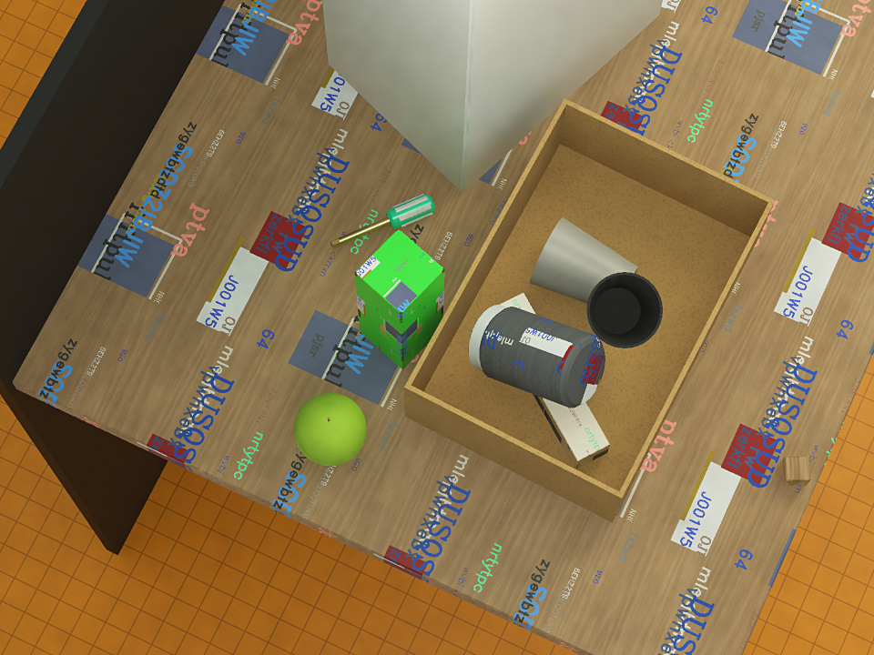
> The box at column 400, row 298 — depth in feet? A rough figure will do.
7
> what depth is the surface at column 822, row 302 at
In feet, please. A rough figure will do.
8
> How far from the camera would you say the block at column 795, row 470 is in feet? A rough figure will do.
8
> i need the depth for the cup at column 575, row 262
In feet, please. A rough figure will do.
8
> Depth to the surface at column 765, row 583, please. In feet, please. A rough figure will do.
8
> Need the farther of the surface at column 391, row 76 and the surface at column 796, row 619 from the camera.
surface at column 796, row 619
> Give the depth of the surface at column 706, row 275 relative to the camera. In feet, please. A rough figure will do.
8
